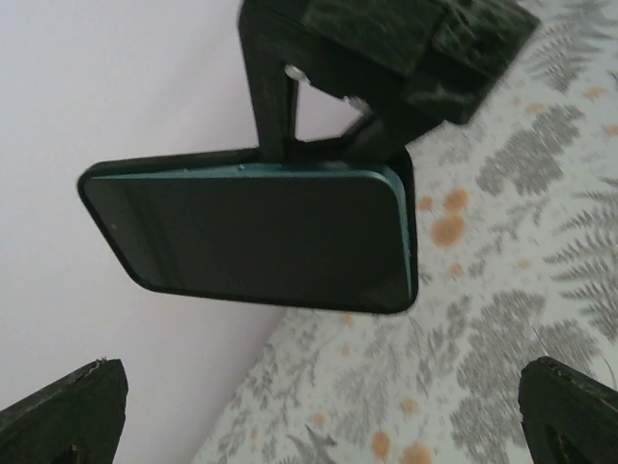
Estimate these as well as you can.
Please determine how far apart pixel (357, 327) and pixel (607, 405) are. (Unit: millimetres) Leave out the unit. 424
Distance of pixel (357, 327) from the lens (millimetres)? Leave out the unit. 483
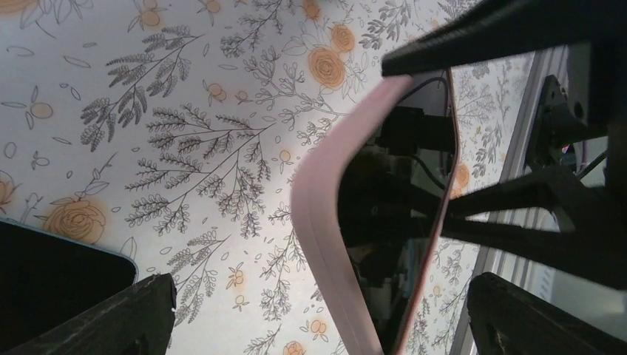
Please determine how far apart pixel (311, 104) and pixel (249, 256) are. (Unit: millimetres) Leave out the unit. 133
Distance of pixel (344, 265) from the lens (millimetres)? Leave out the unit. 77
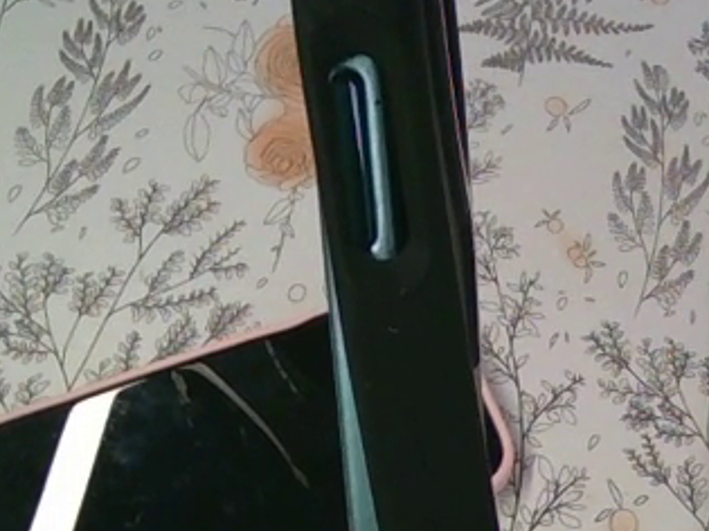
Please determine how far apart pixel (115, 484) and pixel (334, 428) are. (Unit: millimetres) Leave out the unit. 62
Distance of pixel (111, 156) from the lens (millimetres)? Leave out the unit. 362
